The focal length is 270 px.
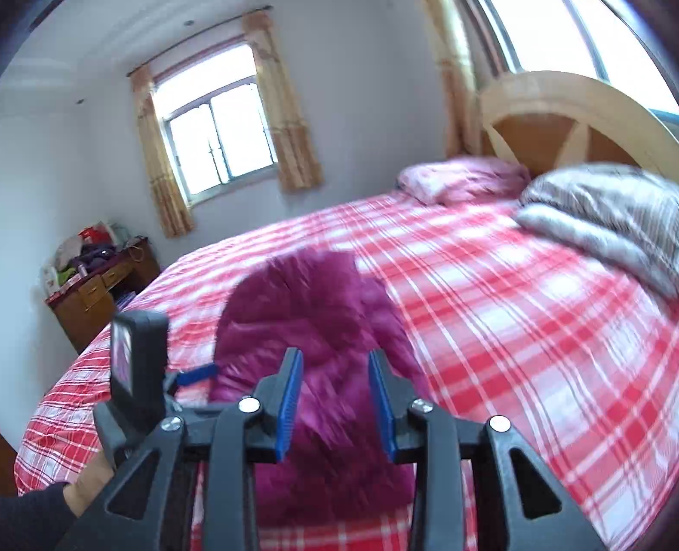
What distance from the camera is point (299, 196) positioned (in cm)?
214.7

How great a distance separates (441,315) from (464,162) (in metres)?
0.89

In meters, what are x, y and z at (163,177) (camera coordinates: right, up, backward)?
(-1.562, 0.911, -1.855)

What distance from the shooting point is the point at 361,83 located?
5.768 feet

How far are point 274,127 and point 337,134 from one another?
0.51m

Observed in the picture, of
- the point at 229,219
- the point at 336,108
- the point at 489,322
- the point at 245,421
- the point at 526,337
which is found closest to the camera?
the point at 245,421

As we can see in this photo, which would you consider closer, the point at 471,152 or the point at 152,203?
the point at 471,152

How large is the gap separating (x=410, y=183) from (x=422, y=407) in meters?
1.17

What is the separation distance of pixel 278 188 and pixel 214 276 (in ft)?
4.91

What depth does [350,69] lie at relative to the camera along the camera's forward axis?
1.71 metres

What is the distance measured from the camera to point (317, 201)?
2.17 m

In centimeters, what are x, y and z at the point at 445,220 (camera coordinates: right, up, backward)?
(31.4, 16.4, -72.3)

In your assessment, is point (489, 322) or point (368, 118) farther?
point (368, 118)

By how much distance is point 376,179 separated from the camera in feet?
6.90

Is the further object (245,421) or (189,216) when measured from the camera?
(189,216)

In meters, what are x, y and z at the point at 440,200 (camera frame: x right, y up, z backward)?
(0.375, 0.283, -0.904)

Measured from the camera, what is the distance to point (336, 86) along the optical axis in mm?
1768

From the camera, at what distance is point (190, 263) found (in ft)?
3.76

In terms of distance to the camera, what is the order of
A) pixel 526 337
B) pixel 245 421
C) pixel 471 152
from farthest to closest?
pixel 471 152 → pixel 526 337 → pixel 245 421

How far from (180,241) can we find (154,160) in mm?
847

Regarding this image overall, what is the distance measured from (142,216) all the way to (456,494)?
286.1 cm

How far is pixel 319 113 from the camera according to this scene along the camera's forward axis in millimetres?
1858

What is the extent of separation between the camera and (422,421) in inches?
2.69
